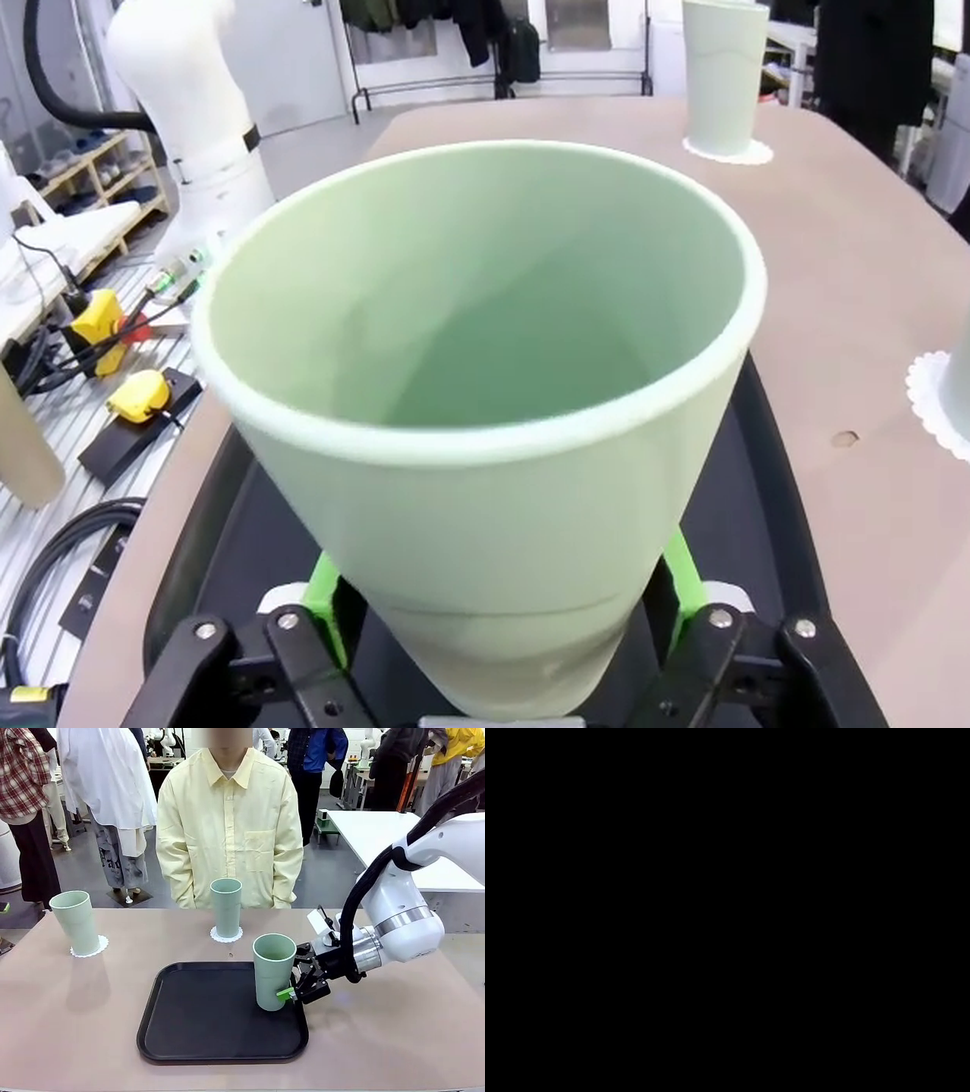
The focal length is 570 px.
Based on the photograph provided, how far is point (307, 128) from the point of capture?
389.4 centimetres

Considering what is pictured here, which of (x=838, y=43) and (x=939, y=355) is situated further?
(x=838, y=43)

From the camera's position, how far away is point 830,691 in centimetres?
6.8

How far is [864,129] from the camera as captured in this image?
5.268ft

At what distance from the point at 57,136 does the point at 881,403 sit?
3642 mm

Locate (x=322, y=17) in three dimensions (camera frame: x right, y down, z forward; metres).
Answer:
(-1.140, -2.436, 3.347)

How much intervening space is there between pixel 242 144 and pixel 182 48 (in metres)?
0.150

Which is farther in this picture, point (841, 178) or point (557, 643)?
point (841, 178)

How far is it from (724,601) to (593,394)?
0.178 ft

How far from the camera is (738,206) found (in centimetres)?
42.4

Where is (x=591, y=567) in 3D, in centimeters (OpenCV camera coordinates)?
(1.5, 2.9, 7.7)

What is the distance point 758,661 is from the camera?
8.3 cm

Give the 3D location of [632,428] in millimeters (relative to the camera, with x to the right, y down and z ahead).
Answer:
(15, 7, 57)

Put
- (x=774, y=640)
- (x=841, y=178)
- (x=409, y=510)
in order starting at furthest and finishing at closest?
(x=841, y=178) > (x=774, y=640) > (x=409, y=510)

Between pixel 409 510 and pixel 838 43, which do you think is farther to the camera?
pixel 838 43

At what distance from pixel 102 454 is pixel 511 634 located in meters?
0.542

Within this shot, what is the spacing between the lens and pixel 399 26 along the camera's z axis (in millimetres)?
3388

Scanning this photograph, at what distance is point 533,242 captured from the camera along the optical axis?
0.114 m

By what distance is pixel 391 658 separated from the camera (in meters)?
0.189

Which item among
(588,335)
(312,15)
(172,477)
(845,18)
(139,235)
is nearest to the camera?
(588,335)

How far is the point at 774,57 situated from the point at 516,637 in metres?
3.532

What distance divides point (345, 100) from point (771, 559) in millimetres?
4248

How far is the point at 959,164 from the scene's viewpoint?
1.906m
